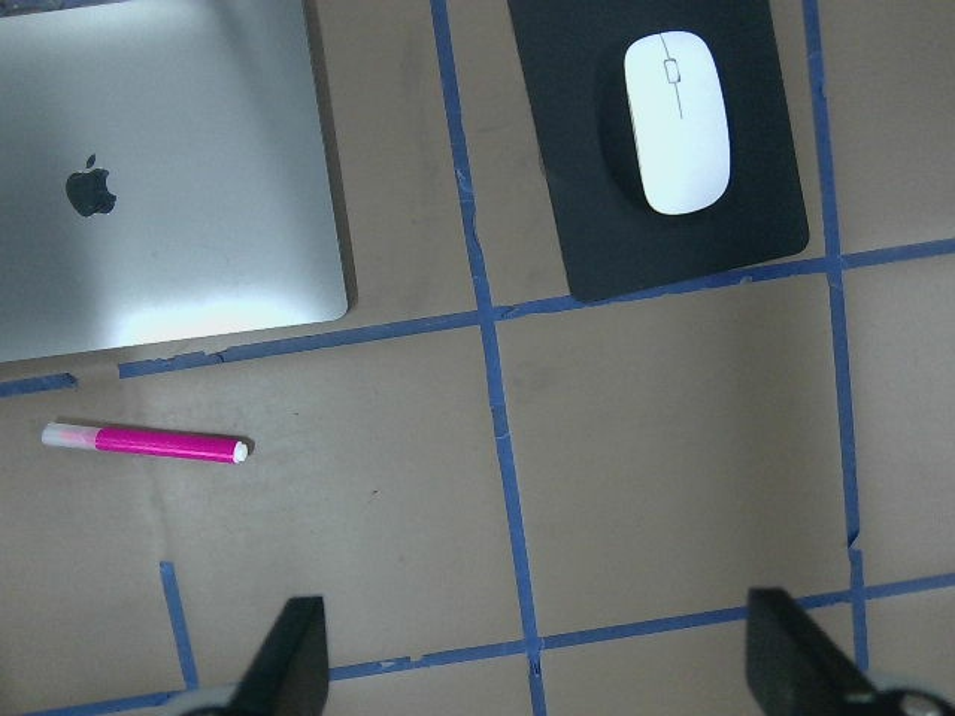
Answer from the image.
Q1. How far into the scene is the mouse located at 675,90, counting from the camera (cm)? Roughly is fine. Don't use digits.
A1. Forty-three centimetres.

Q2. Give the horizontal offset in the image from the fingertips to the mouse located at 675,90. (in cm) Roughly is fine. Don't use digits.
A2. Right: eleven centimetres.

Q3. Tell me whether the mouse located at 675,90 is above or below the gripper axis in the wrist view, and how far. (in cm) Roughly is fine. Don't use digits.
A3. Up: twenty centimetres.

